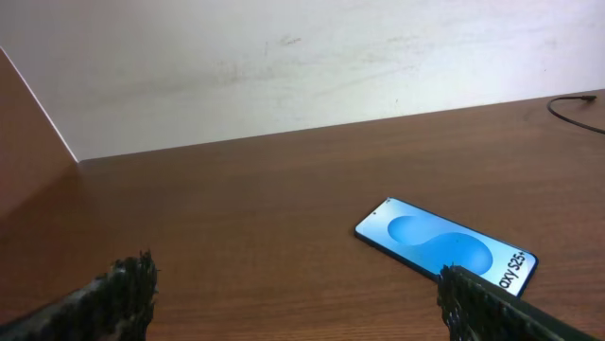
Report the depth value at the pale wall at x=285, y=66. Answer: 56.7 centimetres.
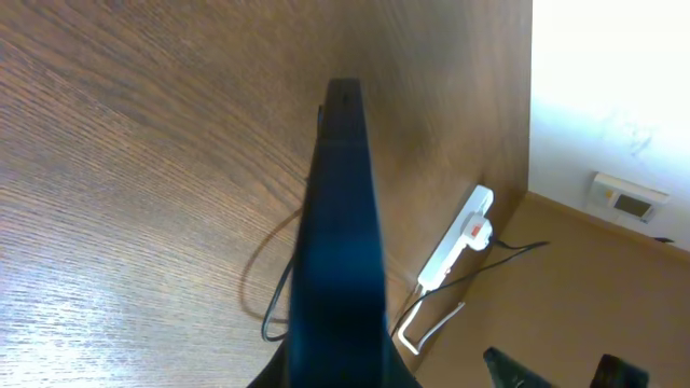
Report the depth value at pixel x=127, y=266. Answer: 20.9 centimetres.
